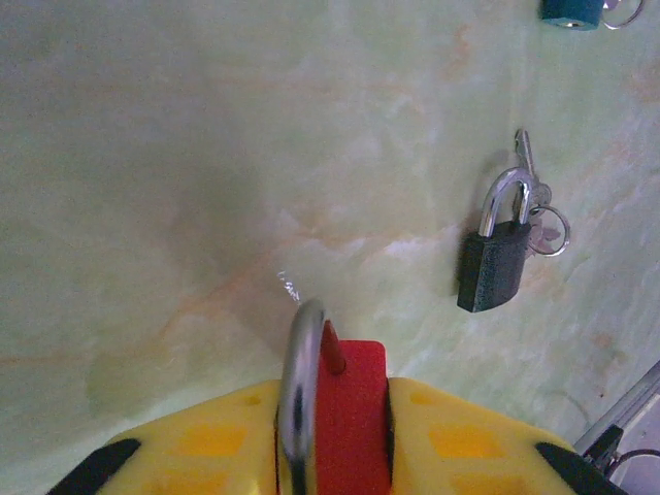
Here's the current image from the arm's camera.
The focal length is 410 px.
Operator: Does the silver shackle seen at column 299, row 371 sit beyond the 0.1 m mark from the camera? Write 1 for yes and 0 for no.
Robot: 0
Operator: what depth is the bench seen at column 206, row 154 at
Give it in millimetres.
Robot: 81 mm
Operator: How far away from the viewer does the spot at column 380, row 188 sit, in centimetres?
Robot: 11.2 cm
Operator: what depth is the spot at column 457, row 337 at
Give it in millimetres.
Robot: 169 mm
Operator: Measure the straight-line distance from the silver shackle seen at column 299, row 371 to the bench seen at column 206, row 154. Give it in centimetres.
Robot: 4.6 cm
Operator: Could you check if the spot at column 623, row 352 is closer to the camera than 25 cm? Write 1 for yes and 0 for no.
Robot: 0
